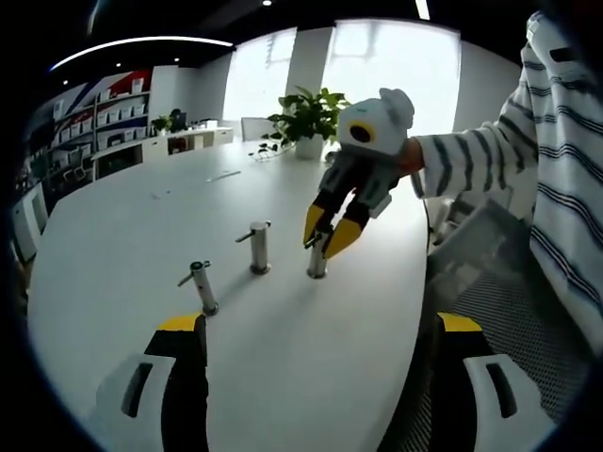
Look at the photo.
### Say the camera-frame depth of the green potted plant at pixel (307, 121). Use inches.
Roughly 31.2 in.

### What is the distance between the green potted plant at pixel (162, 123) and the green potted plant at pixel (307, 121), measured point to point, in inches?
Roughly 110.2 in.

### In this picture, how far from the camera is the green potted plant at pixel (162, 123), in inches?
Roughly 78.8 in.

